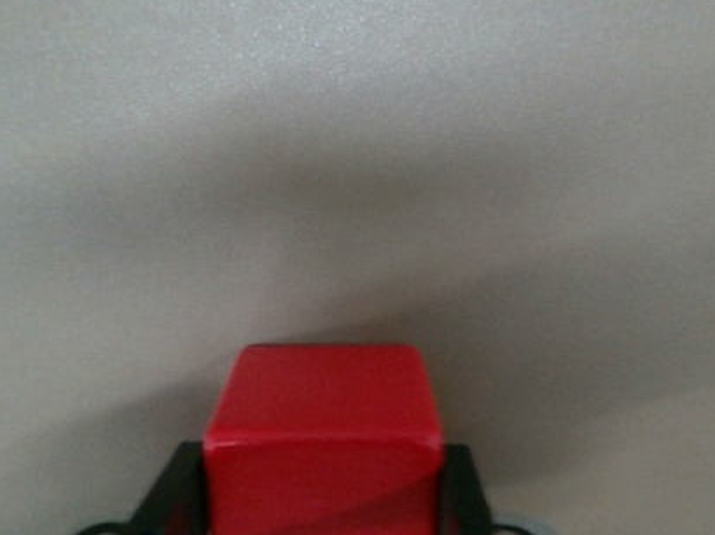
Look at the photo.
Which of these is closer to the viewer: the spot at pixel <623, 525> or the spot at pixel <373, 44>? The spot at pixel <373, 44>.
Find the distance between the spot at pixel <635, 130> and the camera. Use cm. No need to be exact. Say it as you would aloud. Seventeen centimetres.
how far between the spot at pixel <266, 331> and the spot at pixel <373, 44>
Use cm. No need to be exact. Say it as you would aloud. Eight centimetres.
